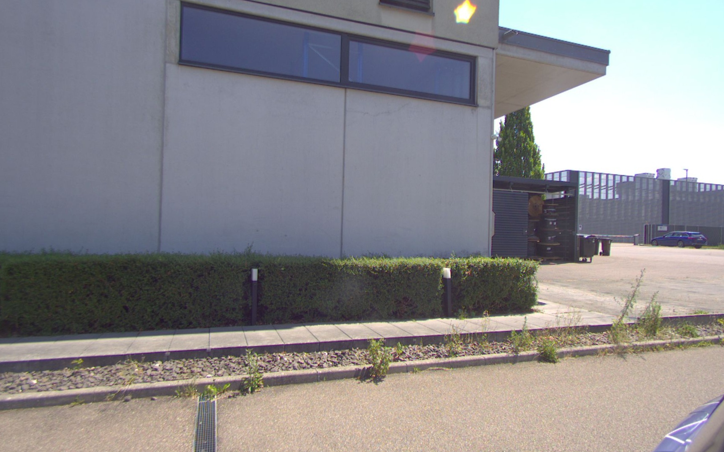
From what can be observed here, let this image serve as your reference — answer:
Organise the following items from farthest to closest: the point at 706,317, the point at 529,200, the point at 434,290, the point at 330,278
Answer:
the point at 529,200, the point at 706,317, the point at 434,290, the point at 330,278

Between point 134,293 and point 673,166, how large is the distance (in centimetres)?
8228

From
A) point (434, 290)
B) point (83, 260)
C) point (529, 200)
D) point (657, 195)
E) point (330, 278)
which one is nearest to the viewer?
point (83, 260)

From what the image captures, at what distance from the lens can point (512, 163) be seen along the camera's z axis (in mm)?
24077

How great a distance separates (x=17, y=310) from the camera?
4.58m

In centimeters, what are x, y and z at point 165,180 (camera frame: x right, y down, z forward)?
(-299, -66, 625)

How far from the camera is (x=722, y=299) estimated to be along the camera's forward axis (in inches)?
348

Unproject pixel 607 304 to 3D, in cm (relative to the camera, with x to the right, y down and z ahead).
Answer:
(448, 138, 788)

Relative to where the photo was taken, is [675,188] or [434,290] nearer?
[434,290]

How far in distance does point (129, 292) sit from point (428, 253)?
495cm

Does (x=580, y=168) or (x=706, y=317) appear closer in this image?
(x=706, y=317)

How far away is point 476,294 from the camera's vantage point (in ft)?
22.0

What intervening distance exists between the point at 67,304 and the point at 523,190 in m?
17.4

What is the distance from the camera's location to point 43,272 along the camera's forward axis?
465 cm

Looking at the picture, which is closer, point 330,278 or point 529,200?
point 330,278

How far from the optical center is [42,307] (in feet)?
15.4

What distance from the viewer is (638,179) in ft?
195

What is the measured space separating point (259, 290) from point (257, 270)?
0.92 feet

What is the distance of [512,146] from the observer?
79.1 ft

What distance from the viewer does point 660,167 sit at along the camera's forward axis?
69.5 metres

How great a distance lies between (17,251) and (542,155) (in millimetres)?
24643

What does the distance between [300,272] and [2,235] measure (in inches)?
162

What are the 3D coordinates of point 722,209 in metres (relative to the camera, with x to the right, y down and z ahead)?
(53.49, -2.24, 64.87)
